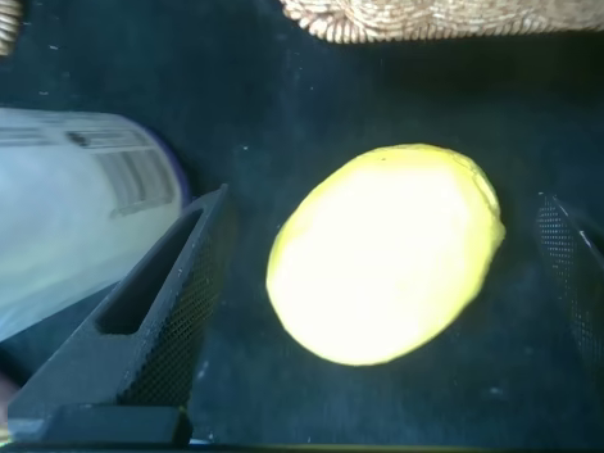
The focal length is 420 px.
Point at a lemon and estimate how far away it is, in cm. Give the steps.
Position in the image: (384, 252)
Opposite edges: (318, 184), (453, 319)
Size in pixels = √((453 − 318)² + (319 − 184)²) = 191 px
True size ≈ 5.8 cm
Distance = focal length × true size / size in pixels = 420 × 5.8 / 191 = 12.8 cm
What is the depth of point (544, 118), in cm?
14.8
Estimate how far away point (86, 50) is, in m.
0.16
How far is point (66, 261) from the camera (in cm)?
11.0
